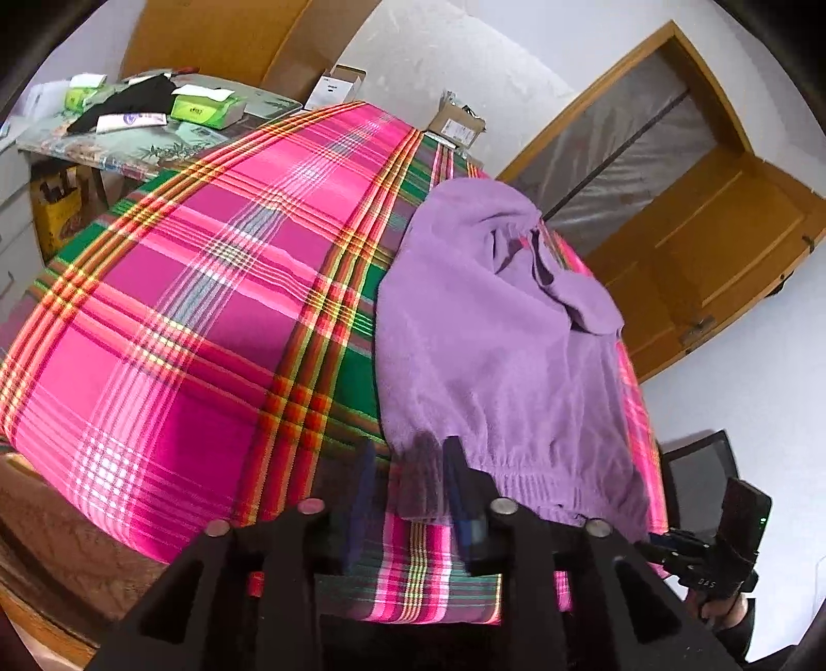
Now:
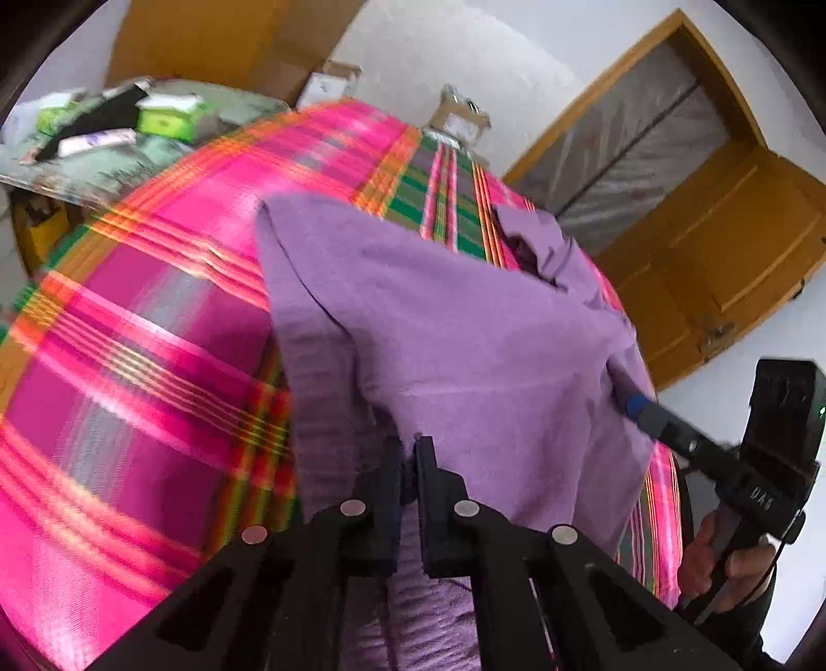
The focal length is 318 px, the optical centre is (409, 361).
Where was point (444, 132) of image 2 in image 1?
[442, 135]
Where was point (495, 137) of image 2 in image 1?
[490, 141]
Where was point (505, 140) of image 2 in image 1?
[499, 143]
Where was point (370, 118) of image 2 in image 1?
[380, 119]
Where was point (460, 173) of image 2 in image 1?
[457, 169]
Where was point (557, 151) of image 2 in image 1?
[548, 155]
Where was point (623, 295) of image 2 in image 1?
[610, 293]
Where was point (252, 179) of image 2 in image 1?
[297, 156]
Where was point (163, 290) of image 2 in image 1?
[244, 217]
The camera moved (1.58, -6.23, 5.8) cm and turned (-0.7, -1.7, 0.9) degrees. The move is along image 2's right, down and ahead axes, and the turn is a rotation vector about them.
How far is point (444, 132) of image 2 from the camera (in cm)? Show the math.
Match in image 1: (442, 135)
Lens distortion: too large to triangulate
Depth ~ 98.6 cm
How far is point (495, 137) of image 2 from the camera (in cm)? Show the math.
Match in image 1: (490, 141)
Lens distortion: too large to triangulate
Depth ~ 106.6 cm
